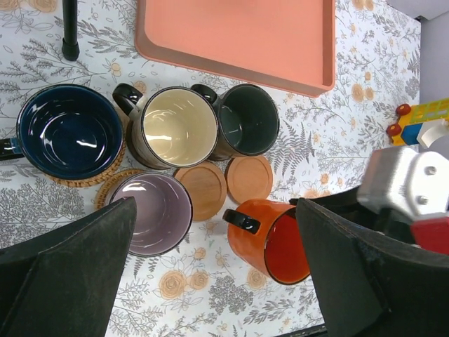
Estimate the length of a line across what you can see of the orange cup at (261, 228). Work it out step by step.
True size ~ 9.5 cm
Endpoints: (255, 200), (274, 279)
Size in pixels = sqrt((274 - 255)**2 + (279 - 200)**2) = 81 px
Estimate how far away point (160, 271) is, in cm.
38.3
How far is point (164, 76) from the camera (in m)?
0.389
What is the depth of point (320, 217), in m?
0.116
